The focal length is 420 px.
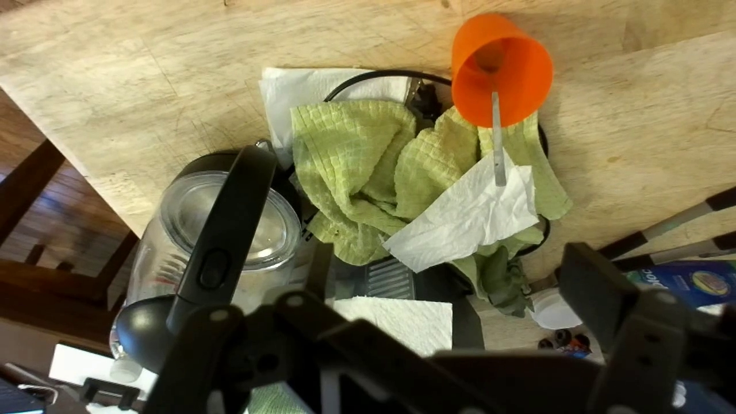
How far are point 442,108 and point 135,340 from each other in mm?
348

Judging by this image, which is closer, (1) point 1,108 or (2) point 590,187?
(2) point 590,187

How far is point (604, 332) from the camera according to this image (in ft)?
0.44

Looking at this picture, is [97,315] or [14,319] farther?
[97,315]

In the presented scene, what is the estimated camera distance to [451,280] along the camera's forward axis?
1.872 ft

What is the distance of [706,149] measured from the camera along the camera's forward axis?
1.540 feet

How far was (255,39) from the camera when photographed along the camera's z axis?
0.39 meters

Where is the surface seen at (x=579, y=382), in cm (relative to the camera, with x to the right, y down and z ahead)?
(4.3, 3.6, 8.7)

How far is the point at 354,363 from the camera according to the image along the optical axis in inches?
3.34

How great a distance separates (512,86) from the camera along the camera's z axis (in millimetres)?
353

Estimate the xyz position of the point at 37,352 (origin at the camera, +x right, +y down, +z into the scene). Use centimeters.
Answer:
(-82.3, 35.1, 104.2)

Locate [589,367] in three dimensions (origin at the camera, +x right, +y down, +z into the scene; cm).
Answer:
(4.7, 3.4, 9.1)

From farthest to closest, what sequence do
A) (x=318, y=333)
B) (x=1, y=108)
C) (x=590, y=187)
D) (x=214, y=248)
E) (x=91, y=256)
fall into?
(x=91, y=256), (x=1, y=108), (x=590, y=187), (x=214, y=248), (x=318, y=333)

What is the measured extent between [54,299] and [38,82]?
99.4 cm

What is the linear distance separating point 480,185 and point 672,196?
0.907 ft

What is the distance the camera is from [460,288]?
0.59 m

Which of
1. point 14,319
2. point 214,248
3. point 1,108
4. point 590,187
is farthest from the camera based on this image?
point 1,108

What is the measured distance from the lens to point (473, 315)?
60.2cm

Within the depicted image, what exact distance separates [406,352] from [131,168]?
0.50 m

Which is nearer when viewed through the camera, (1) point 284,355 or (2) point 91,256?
(1) point 284,355

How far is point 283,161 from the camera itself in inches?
18.90

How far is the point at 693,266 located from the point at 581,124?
271 millimetres

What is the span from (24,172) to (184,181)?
3.666ft
